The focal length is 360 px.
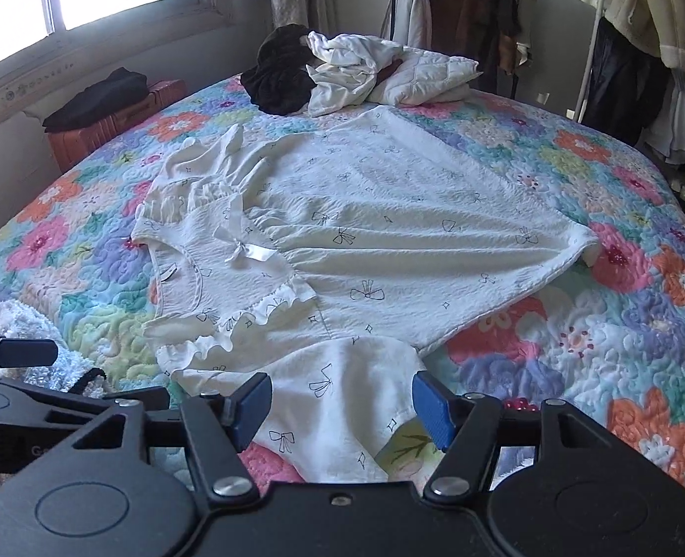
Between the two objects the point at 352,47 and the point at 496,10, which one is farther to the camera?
the point at 496,10

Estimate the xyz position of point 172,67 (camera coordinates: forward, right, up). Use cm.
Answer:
(119.7, -67.7, 85.9)

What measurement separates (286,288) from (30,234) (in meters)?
0.600

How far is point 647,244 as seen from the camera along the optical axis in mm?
499

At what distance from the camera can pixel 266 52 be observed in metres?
0.877

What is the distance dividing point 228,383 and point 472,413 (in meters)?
0.292

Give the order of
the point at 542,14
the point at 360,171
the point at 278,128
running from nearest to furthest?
the point at 360,171, the point at 278,128, the point at 542,14

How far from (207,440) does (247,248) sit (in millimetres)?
430

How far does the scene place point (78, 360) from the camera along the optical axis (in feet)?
1.023

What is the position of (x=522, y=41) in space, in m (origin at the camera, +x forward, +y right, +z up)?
(1.026, 0.653, 0.874)

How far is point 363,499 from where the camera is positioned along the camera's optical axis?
0.175ft

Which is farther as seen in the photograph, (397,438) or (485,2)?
(485,2)

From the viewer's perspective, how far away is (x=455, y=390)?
1.156 feet

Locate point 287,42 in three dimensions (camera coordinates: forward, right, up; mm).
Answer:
(889, -154, 671)

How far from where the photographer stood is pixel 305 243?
47.7 cm

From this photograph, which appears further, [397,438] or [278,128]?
[278,128]

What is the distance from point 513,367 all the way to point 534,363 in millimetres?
30

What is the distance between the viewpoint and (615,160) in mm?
745

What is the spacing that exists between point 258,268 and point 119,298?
20.2 cm

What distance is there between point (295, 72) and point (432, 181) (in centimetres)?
54.7

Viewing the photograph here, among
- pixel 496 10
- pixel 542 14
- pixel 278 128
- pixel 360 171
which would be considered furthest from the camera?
pixel 542 14

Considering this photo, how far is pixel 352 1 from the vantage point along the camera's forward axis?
56.38 inches

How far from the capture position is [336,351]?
36.0cm
